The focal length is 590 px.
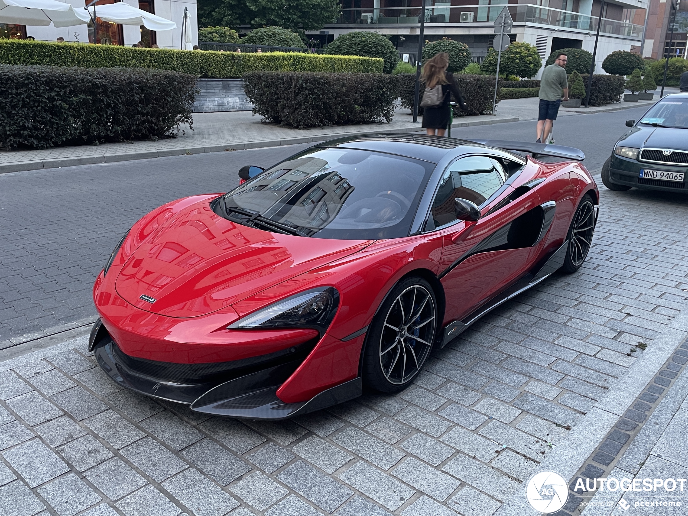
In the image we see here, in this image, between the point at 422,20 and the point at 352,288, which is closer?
the point at 352,288

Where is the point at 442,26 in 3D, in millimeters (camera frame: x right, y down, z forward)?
(7649, -18012, 46156)

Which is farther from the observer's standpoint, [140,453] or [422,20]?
[422,20]

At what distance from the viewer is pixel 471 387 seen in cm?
357

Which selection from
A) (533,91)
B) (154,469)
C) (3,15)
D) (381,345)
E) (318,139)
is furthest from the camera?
(533,91)

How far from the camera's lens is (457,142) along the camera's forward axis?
4.51 m

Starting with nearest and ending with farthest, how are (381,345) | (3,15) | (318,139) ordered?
(381,345) → (318,139) → (3,15)

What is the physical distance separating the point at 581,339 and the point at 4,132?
10428 mm

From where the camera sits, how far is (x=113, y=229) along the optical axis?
6.53 metres

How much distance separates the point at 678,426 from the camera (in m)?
3.21

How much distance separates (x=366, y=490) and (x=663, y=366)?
237 centimetres

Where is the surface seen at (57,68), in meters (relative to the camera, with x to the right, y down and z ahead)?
(-5.40, -3.56, 11.19)

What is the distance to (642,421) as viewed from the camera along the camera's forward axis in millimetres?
3268

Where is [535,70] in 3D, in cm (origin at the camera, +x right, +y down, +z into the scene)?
(1200, -1172, 3716)

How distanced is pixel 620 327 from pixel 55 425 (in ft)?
12.7

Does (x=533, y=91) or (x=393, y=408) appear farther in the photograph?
(x=533, y=91)

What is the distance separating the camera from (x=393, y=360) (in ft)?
11.0

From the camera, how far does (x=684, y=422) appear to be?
325 centimetres

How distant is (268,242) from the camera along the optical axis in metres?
3.41

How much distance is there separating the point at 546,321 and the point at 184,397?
292 cm

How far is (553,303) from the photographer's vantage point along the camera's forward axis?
4941 mm

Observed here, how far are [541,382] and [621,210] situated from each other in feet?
18.6

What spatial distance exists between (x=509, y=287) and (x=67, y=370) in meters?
3.07
